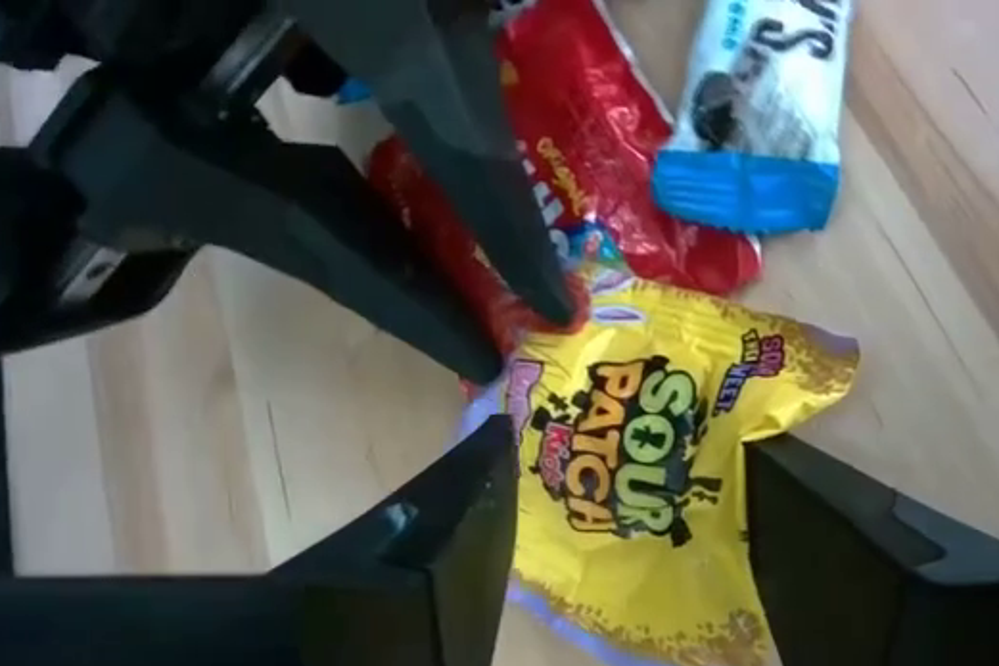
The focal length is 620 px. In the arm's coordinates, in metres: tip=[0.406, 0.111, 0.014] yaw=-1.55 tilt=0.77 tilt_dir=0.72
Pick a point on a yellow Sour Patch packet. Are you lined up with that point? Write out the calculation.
Yellow Sour Patch packet: pixel (629, 451)
Going straight down, the gripper lands at: (645, 448)
Offset right in the image: about -0.004 m
Offset up in the image: about 0.000 m
Image right, in the arm's axes = (cos(yaw), sin(yaw)) = (cos(-1.55), sin(-1.55)) = (0.021, -1.000)
Image up, in the arm's axes = (-sin(yaw), cos(yaw)) = (1.000, 0.021)
Move = offset right * image right + offset up * image up = -0.004 * (0.021, -1.000) + 0.000 * (1.000, 0.021) = (0.000, 0.004) m
New position = tip + move = (0.406, 0.111) + (0.000, 0.004) = (0.406, 0.115) m
Length of the move = sqrt(0.000^2 + 0.004^2) = 0.004 m
Lined up (within 0.02 m)? 0.004 < 0.02, so yes
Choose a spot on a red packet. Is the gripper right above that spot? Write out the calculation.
Red packet: pixel (591, 175)
Going straight down, the gripper lands at: (645, 448)
Offset right in the image: about -0.012 m
Offset up in the image: about 0.056 m
Image right, in the arm's axes = (cos(yaw), sin(yaw)) = (cos(-1.55), sin(-1.55)) = (0.021, -1.000)
Image up, in the arm's axes = (-sin(yaw), cos(yaw)) = (1.000, 0.021)
Move = offset right * image right + offset up * image up = -0.012 * (0.021, -1.000) + 0.056 * (1.000, 0.021) = (0.056, 0.013) m
New position = tip + move = (0.406, 0.111) + (0.056, 0.013) = (0.462, 0.124) m
Length of the move = sqrt(0.056^2 + 0.013^2) = 0.057 m
Lined up (within 0.02 m)? 0.057 >= 0.02, so no
